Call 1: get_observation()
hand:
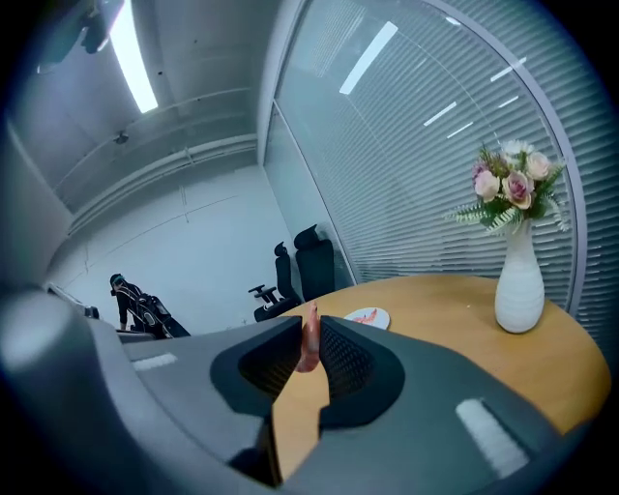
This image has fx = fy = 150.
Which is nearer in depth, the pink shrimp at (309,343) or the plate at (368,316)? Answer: pink shrimp
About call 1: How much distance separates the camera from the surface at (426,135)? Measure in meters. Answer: 0.328
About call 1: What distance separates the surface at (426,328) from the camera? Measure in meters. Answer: 0.261
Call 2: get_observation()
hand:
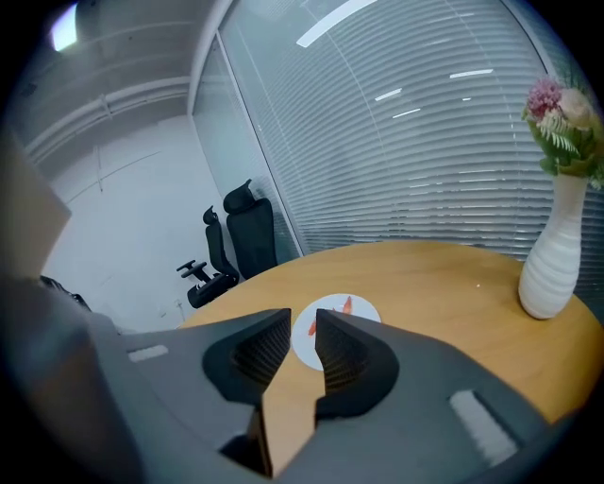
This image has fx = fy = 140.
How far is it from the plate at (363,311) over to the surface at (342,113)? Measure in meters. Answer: 0.542
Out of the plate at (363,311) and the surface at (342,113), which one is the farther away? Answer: surface at (342,113)
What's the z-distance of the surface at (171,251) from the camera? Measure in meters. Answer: 1.289
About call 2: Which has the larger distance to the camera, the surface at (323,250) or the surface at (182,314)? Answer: surface at (182,314)
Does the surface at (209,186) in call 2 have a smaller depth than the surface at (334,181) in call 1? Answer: Nope.
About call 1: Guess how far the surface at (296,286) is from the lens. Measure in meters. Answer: 2.044
